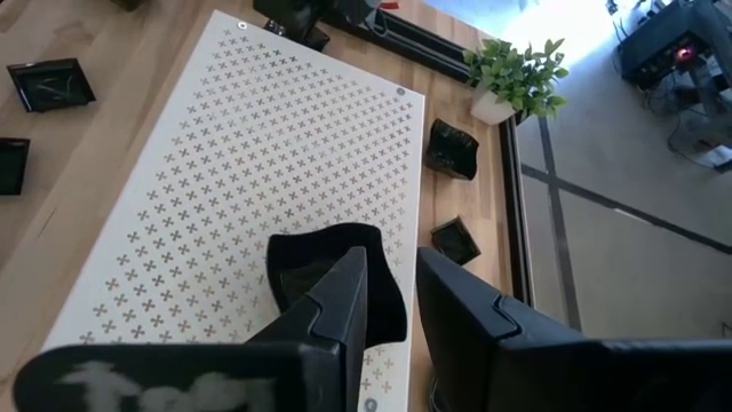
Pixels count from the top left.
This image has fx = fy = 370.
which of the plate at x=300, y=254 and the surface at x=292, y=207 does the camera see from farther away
surface at x=292, y=207
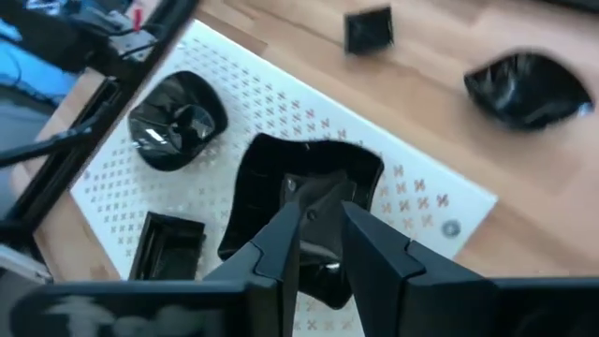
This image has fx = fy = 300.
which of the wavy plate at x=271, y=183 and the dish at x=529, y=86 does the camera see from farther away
dish
